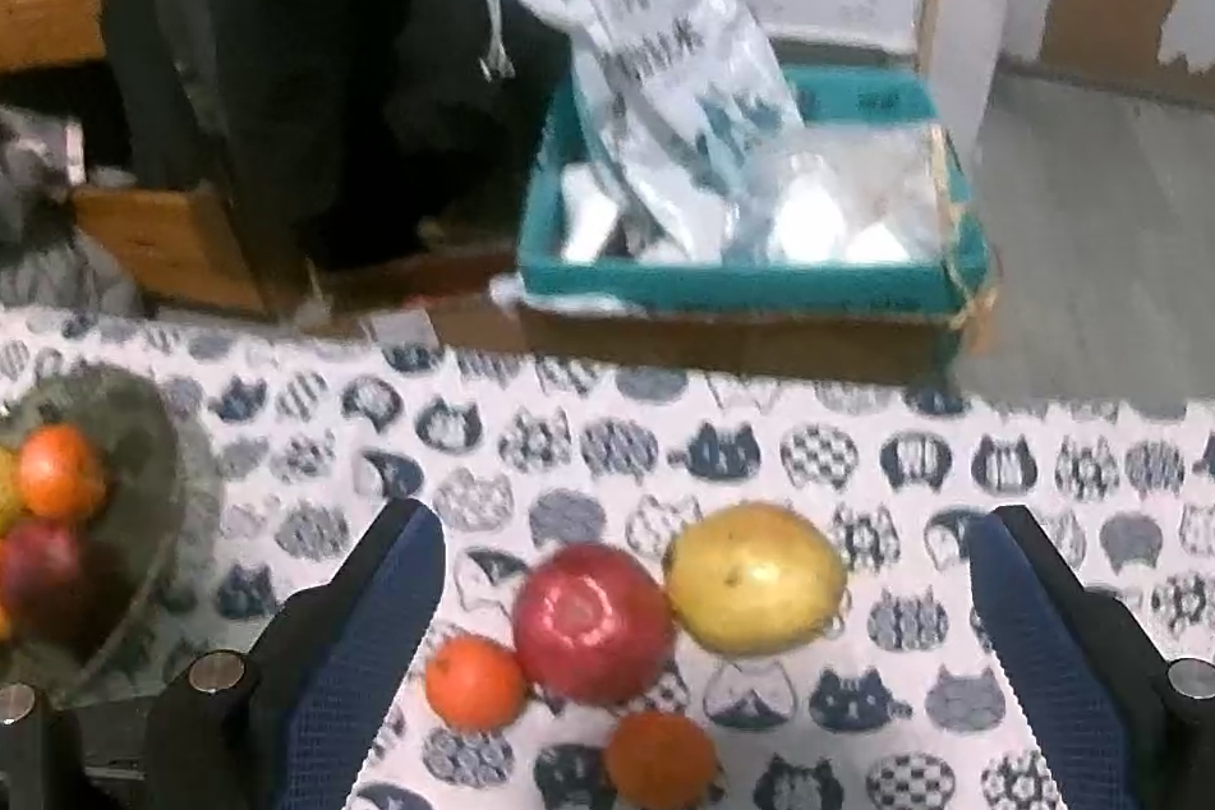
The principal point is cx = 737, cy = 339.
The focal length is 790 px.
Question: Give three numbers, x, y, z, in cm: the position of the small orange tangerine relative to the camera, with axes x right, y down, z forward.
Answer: -9.7, 15.7, 29.6

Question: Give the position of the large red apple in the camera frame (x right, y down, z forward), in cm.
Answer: -4.6, 12.8, 30.5

